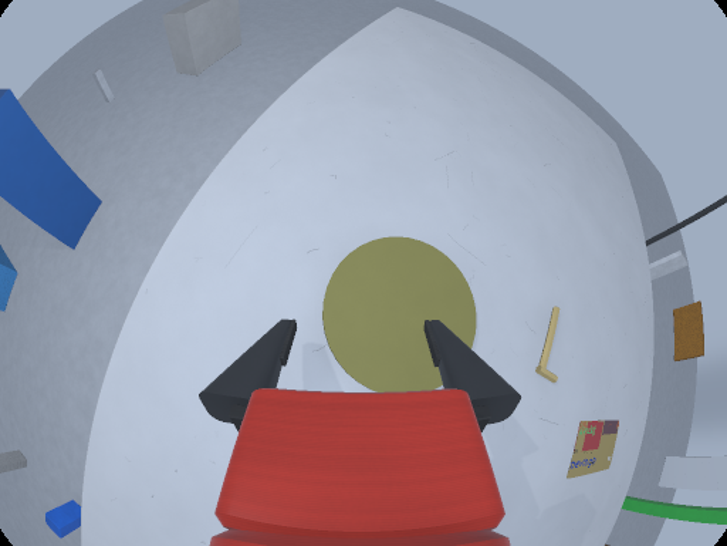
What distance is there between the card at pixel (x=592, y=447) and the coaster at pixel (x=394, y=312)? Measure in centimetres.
23.9 centimetres
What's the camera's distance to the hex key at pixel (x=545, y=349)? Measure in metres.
0.171 metres
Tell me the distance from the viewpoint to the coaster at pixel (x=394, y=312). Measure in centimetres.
15.7 centimetres
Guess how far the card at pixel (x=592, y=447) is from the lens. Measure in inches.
6.1 inches
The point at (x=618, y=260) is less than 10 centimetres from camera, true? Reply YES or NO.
NO
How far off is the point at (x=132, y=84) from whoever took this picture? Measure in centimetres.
106.7 centimetres
